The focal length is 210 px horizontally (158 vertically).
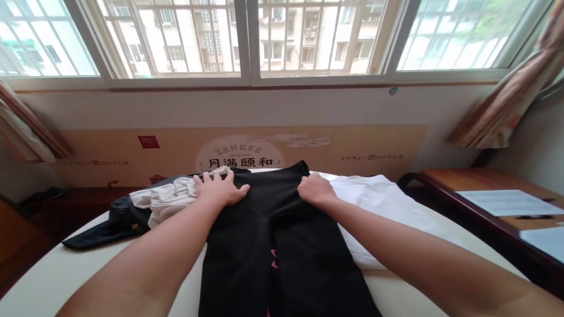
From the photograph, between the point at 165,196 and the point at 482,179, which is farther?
the point at 482,179

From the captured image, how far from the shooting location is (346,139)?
1.418m

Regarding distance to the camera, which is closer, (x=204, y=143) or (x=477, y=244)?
(x=477, y=244)

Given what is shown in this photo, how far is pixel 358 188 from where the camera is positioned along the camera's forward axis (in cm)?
56.3

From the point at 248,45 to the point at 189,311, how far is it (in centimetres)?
134.0

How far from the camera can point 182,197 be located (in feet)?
1.368

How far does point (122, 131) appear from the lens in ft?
4.002

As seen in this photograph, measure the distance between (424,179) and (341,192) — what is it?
1.032 metres

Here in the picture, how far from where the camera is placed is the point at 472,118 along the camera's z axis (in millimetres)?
1395

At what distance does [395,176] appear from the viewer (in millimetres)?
1609

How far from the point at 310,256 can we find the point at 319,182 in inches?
7.71

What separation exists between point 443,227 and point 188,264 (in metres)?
0.474

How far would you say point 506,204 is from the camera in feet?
3.176

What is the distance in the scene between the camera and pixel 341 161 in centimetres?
149.3

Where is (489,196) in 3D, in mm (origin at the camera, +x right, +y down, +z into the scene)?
(958, 245, 1048)

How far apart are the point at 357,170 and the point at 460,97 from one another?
738 mm

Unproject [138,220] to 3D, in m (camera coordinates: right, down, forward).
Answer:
(-0.296, 0.168, 0.389)

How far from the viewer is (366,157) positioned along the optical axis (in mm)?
1489

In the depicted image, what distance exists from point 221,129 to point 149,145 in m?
0.479

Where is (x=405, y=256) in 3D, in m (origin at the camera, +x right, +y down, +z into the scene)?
(0.147, 0.156, 0.244)
